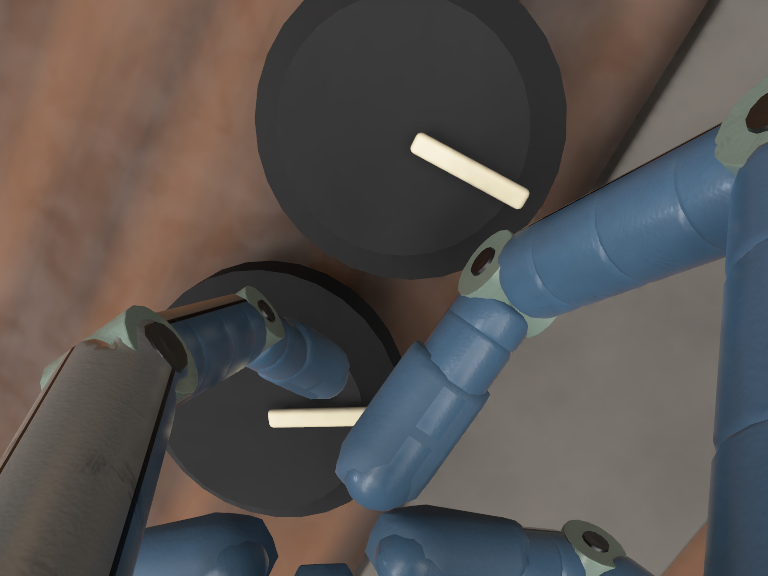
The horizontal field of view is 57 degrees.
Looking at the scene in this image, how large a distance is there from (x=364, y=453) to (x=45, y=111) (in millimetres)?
215

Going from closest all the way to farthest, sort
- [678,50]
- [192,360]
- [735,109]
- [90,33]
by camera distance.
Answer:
1. [735,109]
2. [192,360]
3. [678,50]
4. [90,33]

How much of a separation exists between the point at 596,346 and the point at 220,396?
122 mm

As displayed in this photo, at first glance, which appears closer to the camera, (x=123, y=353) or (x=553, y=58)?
(x=123, y=353)

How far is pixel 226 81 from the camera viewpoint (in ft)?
0.798

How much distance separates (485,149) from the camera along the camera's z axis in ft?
0.618

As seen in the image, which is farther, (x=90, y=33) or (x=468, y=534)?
(x=90, y=33)

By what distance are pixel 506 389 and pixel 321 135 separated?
105 millimetres

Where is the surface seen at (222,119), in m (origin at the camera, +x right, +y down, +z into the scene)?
(-0.057, -0.059, 0.248)

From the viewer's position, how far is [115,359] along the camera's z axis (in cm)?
8.0

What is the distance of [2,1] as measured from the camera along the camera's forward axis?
0.250 m

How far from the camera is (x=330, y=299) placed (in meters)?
0.218

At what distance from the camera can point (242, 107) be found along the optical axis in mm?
245

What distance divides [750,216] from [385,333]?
6.70 inches

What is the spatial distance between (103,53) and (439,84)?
133mm

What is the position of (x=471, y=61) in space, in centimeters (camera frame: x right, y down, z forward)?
(2.3, -5.9, 18.3)

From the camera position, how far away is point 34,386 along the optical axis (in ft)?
0.968

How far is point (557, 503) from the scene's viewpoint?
24.4 centimetres

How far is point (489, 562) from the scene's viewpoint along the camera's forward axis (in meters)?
0.117

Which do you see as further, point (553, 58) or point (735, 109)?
point (553, 58)

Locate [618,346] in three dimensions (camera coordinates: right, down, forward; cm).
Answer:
(7.5, 1.9, 22.5)

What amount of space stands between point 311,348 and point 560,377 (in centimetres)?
11.0

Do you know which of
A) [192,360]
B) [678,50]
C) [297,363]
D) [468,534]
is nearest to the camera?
[192,360]
